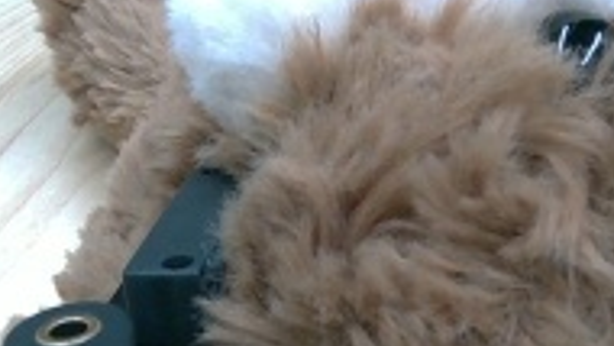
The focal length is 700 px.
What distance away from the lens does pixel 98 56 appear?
0.621 feet

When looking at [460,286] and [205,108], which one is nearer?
[460,286]

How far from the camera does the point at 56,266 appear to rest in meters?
0.185

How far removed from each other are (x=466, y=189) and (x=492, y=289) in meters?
0.011

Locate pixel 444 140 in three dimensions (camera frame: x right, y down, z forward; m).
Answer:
(0.015, -0.004, 0.077)

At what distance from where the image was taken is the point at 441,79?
0.264ft

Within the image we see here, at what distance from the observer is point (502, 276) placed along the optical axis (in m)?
0.070

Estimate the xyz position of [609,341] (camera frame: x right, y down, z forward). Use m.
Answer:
(0.031, 0.017, 0.068)

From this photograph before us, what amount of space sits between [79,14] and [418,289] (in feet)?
0.488

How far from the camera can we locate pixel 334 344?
72mm

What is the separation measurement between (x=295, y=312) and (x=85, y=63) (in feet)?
0.450

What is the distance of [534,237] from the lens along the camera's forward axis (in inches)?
2.77

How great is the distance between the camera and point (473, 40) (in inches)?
3.26

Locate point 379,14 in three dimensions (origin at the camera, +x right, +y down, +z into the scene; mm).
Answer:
(9, -19, 87)

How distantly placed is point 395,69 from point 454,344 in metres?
0.033

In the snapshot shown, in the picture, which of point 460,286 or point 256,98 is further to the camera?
point 256,98

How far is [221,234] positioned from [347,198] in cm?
1.8

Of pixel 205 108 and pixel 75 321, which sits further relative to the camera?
pixel 205 108

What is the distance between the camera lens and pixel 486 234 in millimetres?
72

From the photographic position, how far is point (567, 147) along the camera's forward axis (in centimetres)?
7.5
